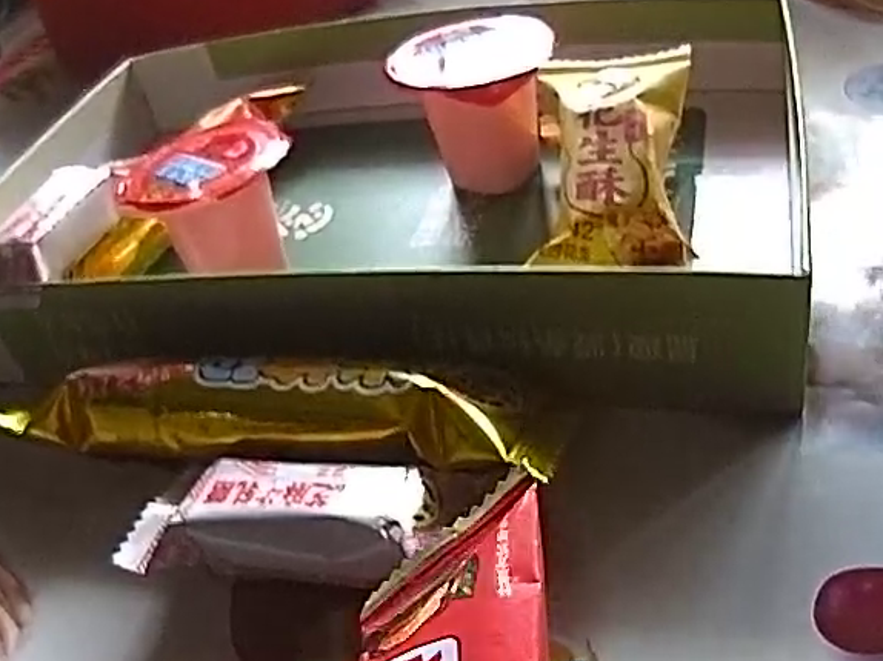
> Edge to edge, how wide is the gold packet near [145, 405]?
About 2 cm
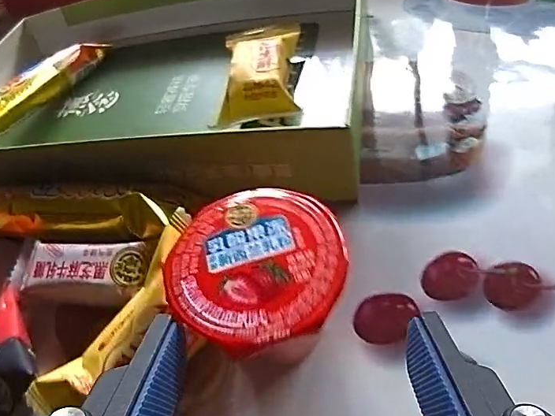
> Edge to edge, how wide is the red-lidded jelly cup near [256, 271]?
About 5 cm
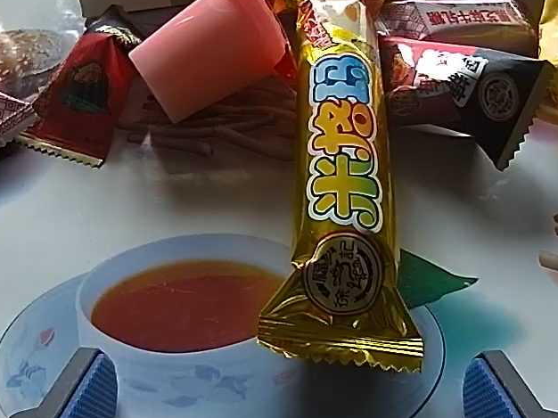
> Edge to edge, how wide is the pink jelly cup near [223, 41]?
About 4 cm
